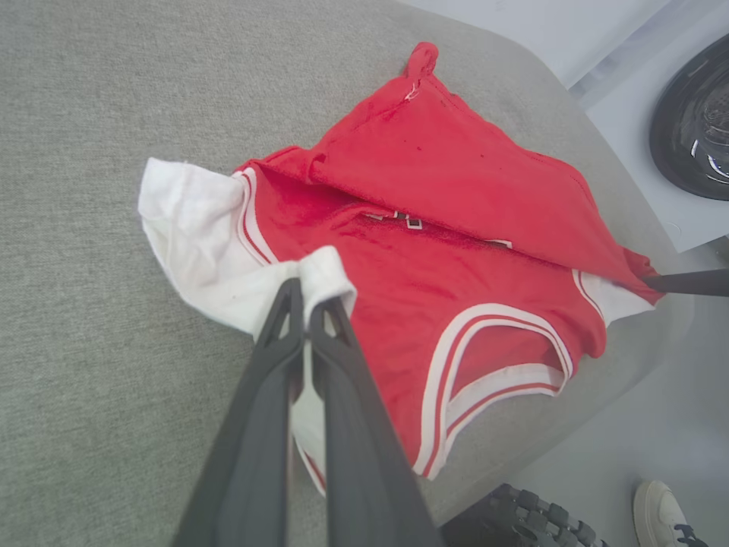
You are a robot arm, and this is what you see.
spatial distance the point at (211, 119) to the lettering at (408, 219) - 14.0 centimeters
the lettering at (408, 219) z-depth - 25.6 centimeters
more distant: the point at (558, 273) or the point at (197, 440) - the point at (558, 273)
the point at (211, 119) camera distance - 21.2 centimeters
